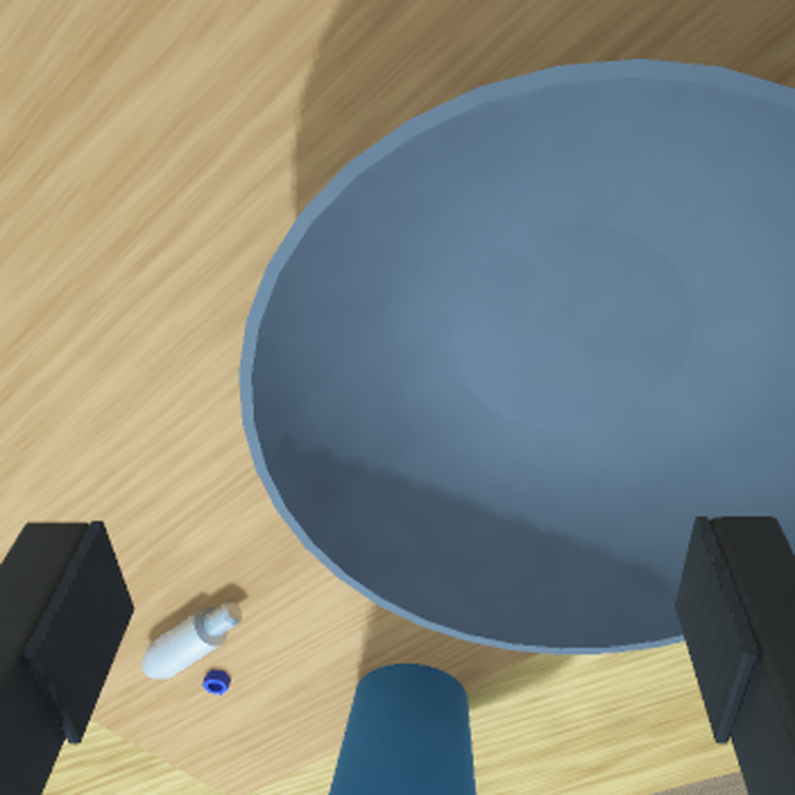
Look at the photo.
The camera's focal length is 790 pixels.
Prompt: How should I move, left or right, to get my gripper in line with the plug seen at (191, 639)?
A: right B: left
Response: B

Prompt: How far must the arm move sideways so the gripper is aligned with the bowl seen at (601, 349)?
A: 51 millimeters right B: 51 millimeters left
Response: A

Prompt: how far left or right do the fingers have to go to be in line with the nut seen at (216, 682)
A: 90 millimeters left B: 90 millimeters right
Response: A

Prompt: I'm aiming for pixel (309, 728): left or right from here?
A: left B: right
Response: A

Prompt: How far forward along the approach axis does the nut seen at (216, 682) sit relative to the gripper's fingertips?
A: 77 millimeters B: 132 millimeters C: 44 millimeters D: 228 millimeters
Response: B

Prompt: In the approach direction, what's the distance between the fingertips and pixel (488, 460)?
A: 173 millimeters B: 86 millimeters C: 244 millimeters D: 122 millimeters
Response: D

Prompt: Is pixel (488, 460) right of the gripper or left of it?
A: left B: right
Response: B

